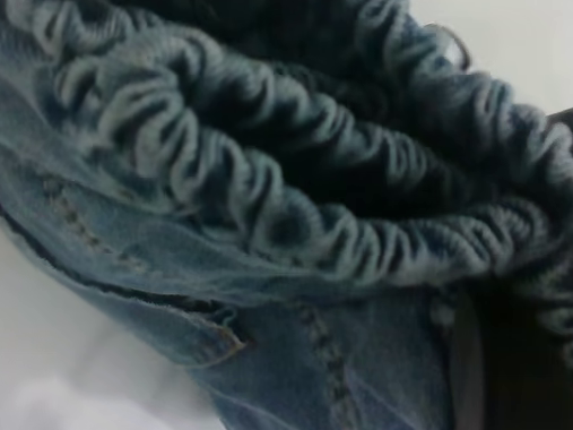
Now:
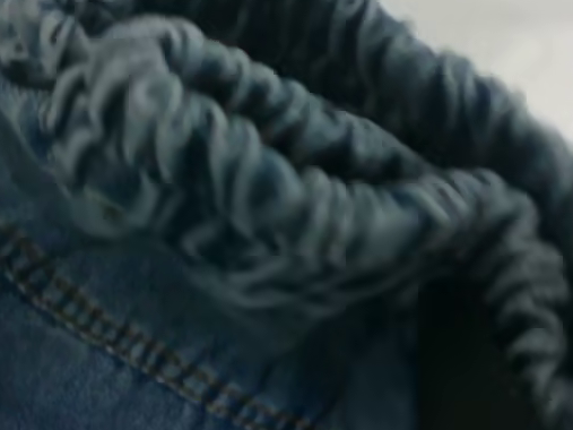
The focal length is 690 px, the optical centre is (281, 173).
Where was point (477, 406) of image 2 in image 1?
on the gripper
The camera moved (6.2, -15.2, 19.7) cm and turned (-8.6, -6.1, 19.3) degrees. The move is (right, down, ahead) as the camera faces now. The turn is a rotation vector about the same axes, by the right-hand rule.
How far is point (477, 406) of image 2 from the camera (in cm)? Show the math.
In image 1: it moves with the camera, so can't triangulate
Estimated depth ≈ 8.6 cm
